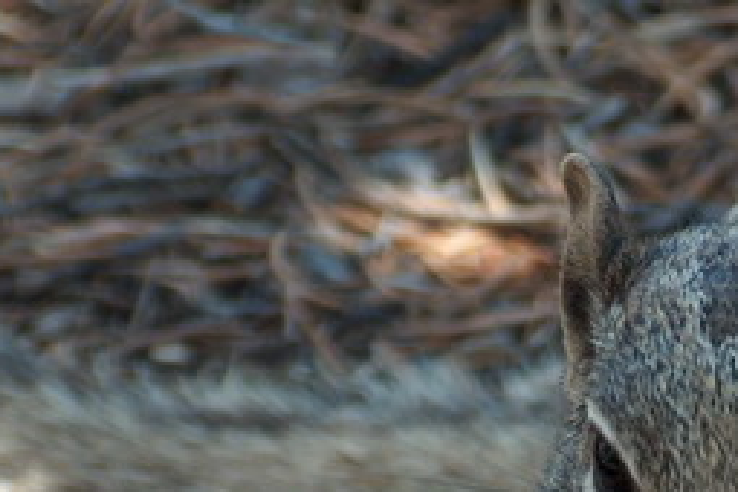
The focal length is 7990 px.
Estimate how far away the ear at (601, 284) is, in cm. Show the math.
Opposite edges: (579, 154), (576, 388)
Actual size ≈ 3.0 cm
Size in the image = √((579 − 576)² + (388 − 154)²) = 234 px
Depth = focal length × actual size / size in the image = 7990 × 3.0 / 234 = 102.4 cm
